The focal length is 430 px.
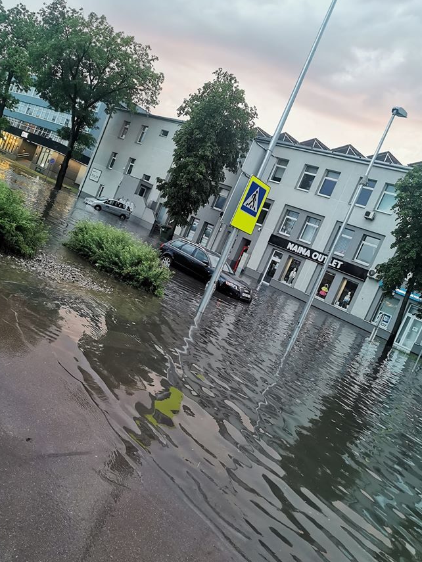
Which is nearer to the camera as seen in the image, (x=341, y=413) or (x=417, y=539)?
(x=417, y=539)

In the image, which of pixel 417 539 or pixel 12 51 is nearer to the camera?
pixel 417 539

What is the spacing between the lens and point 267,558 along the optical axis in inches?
130

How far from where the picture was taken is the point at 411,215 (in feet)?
79.9

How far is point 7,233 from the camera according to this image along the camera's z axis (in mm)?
8795

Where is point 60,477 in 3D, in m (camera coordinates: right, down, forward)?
(-1.14, 1.49, 3.28)

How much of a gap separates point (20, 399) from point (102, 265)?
7.48m

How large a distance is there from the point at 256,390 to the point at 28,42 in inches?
1734

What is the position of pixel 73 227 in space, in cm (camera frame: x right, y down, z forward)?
(-569, -219, 1812)

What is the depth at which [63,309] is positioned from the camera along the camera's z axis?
718 centimetres

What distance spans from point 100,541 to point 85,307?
17.6ft

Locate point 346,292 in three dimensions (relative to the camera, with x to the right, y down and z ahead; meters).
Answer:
(10.78, 0.95, 34.23)

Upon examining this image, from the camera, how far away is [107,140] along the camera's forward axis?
52.4m

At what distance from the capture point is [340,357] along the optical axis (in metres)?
14.6

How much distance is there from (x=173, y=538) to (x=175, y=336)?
17.6ft

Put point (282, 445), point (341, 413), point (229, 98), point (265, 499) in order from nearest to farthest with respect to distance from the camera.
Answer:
point (265, 499), point (282, 445), point (341, 413), point (229, 98)

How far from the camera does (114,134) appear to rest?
2049 inches

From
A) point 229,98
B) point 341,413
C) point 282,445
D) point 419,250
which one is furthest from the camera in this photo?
point 229,98

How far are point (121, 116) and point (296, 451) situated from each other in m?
52.2

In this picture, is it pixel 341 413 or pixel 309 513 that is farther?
pixel 341 413

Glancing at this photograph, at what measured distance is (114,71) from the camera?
137 ft

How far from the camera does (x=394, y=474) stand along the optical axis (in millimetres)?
6093

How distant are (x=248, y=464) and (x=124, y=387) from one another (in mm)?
1727
